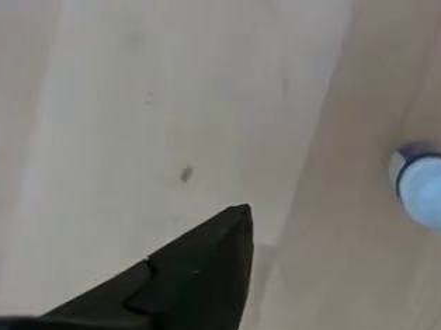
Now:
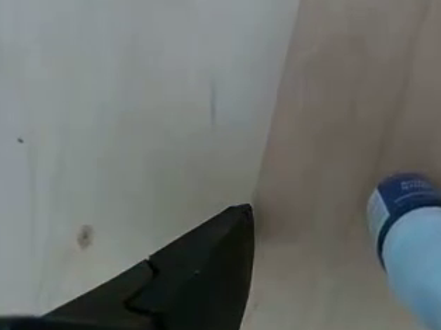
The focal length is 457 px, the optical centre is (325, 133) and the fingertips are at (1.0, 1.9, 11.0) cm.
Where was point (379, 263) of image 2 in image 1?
[397, 197]
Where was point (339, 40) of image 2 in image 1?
[378, 43]
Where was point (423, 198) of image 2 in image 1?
[428, 153]
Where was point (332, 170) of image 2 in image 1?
[364, 135]
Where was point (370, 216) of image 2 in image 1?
[390, 168]
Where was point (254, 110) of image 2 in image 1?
[312, 92]
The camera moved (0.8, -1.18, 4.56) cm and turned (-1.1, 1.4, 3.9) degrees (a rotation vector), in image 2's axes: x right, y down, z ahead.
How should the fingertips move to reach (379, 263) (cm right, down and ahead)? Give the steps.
In image 1: (397, 197)
Lens distortion: small
Without the rotation = (397, 197) rotated by (1.1, -1.4, -3.9) degrees = (389, 183)
Disparity in y = 183 - 263 = -80 px
Pixels from centre = 183 - 133 = 50 px
Depth = (focal length * move down - pixels from centre * move ahead) / disparity = (457 * (-1.18) - 50 * 4.56) / (-80) = (-539.26 - 228) / (-80) = -767.26 / (-80) = 9.6 cm
Right of the camera = (x - centre x) * depth / focal length = (379 - 325) * 9.6 / 457 = 1.1 cm
Down from the camera = (y - centre y) * depth / focal length = (263 - 133) * 9.6 / 457 = 2.7 cm
From the fingertips = (right, down, depth) - fingertips = (1.1, 2.7, 9.6) - (1.0, 1.9, 11.0) = (0.1, 0.8, -1.4) cm
Would the fingertips close on that exact spot? yes
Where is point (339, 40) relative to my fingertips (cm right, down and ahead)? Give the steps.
In image 1: (378, 43)
Lens distortion: small, but there's too little parallax to triangulate reliably
Depth ≈ 10.5 cm
Right of the camera = (x - centre x) * depth / focal length = (339 - 325) * 10.5 / 457 = 0.3 cm
Down from the camera = (y - centre y) * depth / focal length = (40 - 133) * 10.5 / 457 = -2.1 cm
From the fingertips = (right, down, depth) - fingertips = (0.3, -2.1, 10.5) - (1.0, 1.9, 11.0) = (-0.7, -4.0, -0.5) cm
Would the fingertips close on that exact spot? no
